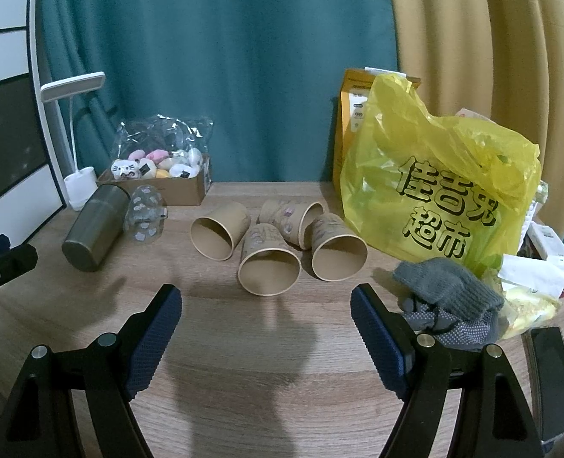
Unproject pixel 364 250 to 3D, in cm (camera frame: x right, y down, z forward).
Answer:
(10.9, 2.9, 33.3)

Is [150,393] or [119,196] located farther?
[119,196]

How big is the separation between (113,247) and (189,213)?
6.54 inches

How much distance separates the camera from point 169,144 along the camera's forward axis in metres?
0.51

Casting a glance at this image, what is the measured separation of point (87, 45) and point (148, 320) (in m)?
0.69

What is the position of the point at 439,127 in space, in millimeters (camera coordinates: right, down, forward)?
(192, -118, 257)

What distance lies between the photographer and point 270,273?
35.5 cm

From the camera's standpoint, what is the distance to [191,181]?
1.592 ft

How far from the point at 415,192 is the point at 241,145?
398mm

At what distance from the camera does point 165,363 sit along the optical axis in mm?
238

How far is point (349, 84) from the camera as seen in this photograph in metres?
0.40

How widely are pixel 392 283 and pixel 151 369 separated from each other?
32.5 centimetres

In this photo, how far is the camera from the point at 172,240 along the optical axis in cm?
42.4

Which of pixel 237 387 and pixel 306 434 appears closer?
pixel 306 434

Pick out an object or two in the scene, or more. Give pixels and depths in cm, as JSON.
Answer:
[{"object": "yellow plastic shopping bag", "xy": [436, 196], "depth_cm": 33.3}, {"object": "wooden table", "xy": [270, 362], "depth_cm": 24.9}]

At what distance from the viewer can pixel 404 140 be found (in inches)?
13.06

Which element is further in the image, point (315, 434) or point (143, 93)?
point (143, 93)

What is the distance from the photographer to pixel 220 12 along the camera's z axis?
39.1 centimetres
